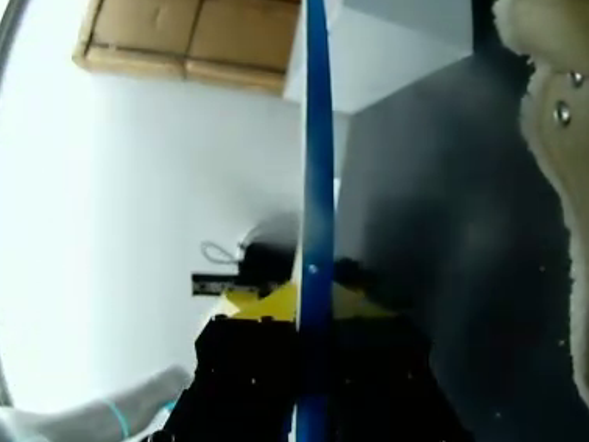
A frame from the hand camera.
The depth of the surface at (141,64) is 120 cm.
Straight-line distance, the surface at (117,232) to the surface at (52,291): 57 cm.
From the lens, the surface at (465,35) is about 25 cm away.
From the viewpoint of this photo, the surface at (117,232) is 141 cm away.
